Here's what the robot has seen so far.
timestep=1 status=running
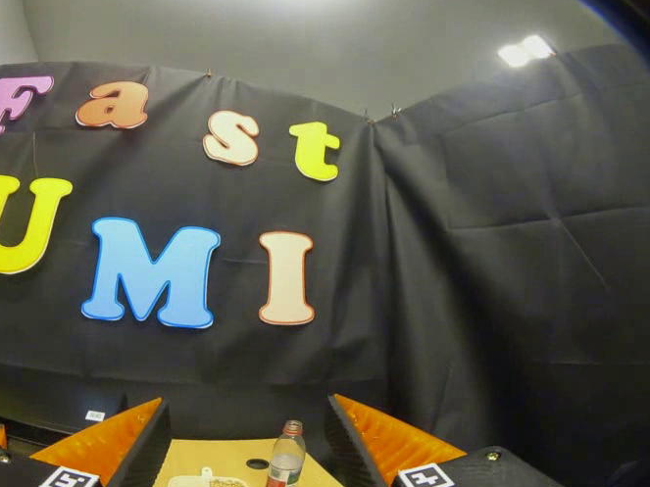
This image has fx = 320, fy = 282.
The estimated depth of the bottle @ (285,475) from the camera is 14.8 in.
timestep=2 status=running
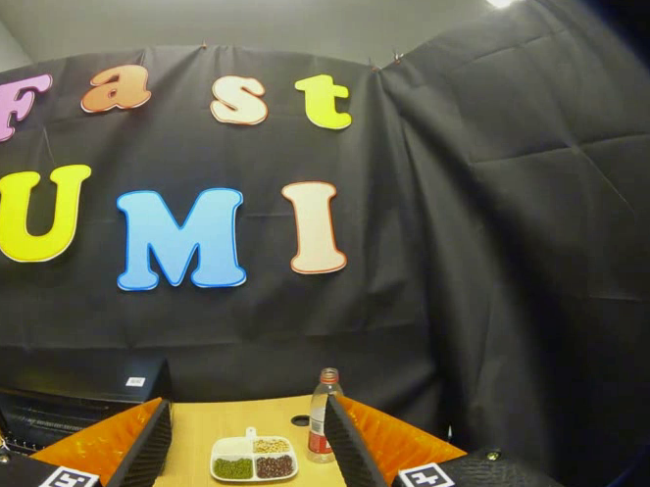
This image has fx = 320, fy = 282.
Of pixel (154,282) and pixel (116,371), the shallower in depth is pixel (116,371).
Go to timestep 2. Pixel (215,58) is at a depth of 35.6 in.
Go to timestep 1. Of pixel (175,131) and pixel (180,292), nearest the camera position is pixel (180,292).
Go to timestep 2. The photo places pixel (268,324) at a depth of 30.2 in.
